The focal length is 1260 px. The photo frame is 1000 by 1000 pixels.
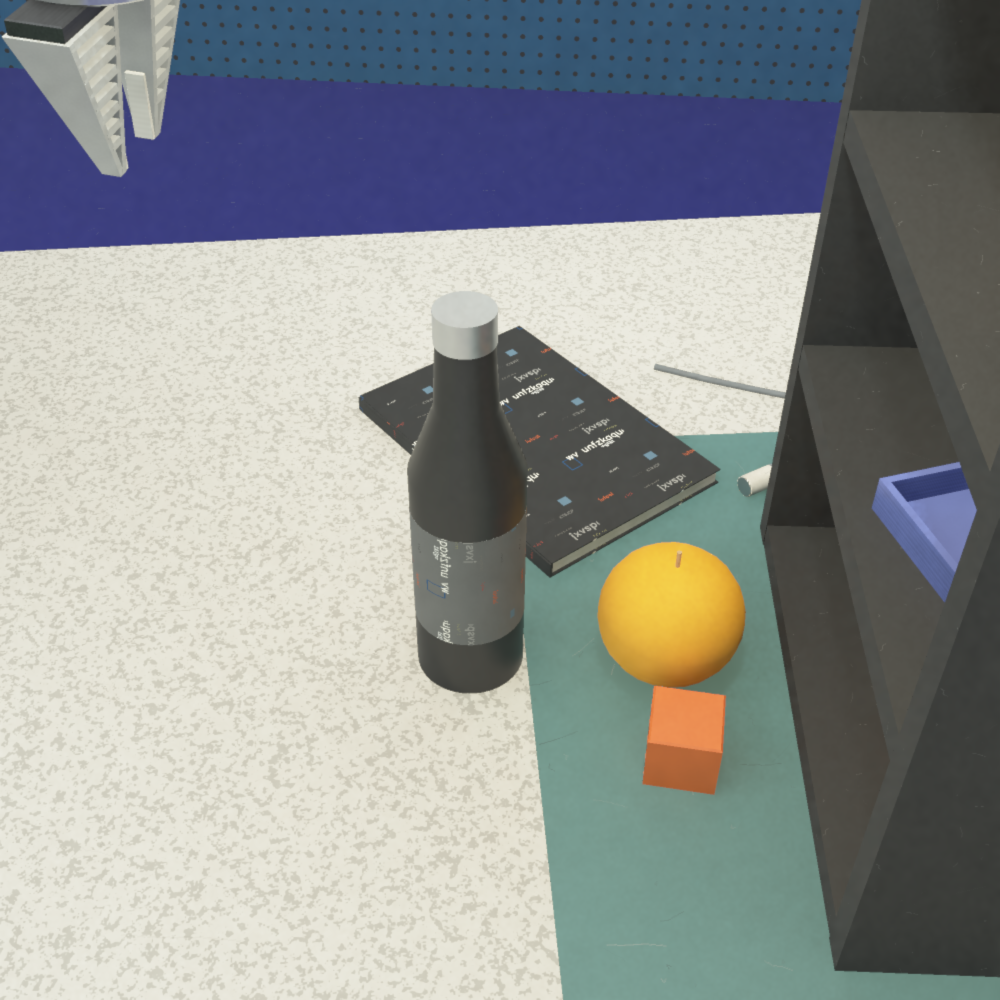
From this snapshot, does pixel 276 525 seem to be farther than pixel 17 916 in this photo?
Yes

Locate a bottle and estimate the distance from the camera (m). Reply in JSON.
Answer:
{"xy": [468, 509], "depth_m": 0.603}

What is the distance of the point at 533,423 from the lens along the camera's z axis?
2.801ft

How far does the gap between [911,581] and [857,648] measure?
157 mm

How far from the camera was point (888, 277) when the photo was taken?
0.65 meters

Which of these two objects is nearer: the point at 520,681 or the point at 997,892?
the point at 997,892

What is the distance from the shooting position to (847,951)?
1.843 ft

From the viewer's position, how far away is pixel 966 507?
581 millimetres

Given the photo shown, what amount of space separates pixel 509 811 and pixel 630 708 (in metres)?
0.09

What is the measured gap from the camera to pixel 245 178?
285.9 cm

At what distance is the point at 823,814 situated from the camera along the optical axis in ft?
2.02

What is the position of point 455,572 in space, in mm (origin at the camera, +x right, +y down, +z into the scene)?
(-22, 36, 632)

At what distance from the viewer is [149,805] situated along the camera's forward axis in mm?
639

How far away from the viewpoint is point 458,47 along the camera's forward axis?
3.17m

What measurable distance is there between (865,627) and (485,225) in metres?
2.27

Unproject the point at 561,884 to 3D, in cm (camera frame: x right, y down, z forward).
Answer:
(3.0, 18.5, 60.6)

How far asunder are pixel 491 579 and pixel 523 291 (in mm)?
418

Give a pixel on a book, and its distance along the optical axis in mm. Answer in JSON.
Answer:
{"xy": [566, 449], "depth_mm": 833}

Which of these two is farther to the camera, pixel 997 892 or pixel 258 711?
pixel 258 711
